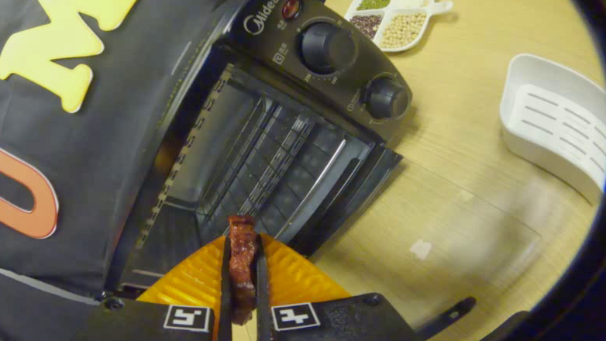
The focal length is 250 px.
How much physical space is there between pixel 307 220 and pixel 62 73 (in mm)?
561

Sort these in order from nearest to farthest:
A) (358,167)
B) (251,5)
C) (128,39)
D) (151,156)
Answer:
(251,5) < (151,156) < (358,167) < (128,39)

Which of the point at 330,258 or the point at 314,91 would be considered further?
the point at 330,258

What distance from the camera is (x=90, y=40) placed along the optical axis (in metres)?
0.292

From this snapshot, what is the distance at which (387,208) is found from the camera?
221 millimetres

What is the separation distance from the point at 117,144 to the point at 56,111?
0.578ft

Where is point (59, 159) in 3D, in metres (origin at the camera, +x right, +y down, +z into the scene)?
(-0.519, -0.005, 0.347)

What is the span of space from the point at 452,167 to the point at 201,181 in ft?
1.185

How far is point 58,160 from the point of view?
0.347 m

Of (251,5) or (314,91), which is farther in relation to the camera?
(314,91)

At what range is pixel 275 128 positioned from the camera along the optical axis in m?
0.304

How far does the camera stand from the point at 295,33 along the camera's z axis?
0.118 metres

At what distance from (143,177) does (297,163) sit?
0.159 meters

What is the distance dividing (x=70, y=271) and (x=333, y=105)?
830 millimetres

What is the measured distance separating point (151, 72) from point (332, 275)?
495 millimetres

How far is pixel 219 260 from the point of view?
0.363 feet

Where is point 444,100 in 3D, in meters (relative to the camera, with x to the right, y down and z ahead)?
(0.143, -0.069, 0.206)

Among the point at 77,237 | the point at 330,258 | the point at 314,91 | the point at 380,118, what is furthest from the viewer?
the point at 77,237

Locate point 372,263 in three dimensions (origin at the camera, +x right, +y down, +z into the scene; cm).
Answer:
(6.7, 9.7, 20.7)

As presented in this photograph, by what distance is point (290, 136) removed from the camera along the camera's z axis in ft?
0.913

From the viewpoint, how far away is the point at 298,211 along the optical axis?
0.228 metres

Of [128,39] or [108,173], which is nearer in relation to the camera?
[128,39]

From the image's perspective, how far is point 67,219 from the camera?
1.281 ft
